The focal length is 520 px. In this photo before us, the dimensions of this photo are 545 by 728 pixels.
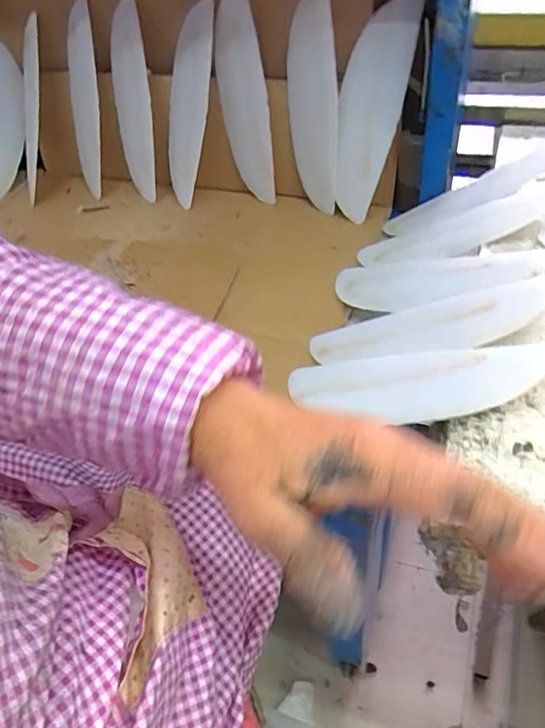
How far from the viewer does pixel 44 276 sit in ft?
0.896

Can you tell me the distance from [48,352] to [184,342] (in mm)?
63

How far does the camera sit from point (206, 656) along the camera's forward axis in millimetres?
371

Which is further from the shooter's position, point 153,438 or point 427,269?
point 427,269

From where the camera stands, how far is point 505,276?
1.409ft

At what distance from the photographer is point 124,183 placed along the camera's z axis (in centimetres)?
77.2

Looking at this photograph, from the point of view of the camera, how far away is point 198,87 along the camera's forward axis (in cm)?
71.3

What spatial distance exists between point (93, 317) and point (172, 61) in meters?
0.587

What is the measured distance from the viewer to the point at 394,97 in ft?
2.475

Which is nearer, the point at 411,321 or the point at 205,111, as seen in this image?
the point at 411,321

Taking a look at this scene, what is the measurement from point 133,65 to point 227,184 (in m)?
0.185

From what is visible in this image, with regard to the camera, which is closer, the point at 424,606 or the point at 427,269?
the point at 427,269

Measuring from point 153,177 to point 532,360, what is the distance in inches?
23.00

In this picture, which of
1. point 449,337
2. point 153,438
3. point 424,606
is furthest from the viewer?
point 424,606

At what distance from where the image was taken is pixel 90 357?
0.787 feet

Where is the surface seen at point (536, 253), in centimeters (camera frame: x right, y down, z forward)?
(22.0, -9.2, 43.6)

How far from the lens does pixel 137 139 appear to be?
0.762 m

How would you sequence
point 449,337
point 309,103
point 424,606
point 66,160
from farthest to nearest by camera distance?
point 424,606
point 66,160
point 309,103
point 449,337

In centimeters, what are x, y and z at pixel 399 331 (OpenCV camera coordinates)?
(11.1, -2.7, 45.7)

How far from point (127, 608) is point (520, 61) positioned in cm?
84.0

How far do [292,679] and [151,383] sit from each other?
33.62 inches

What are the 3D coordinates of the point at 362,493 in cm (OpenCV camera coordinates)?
(3.2, 4.7, 18.2)

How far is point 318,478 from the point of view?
0.608 feet
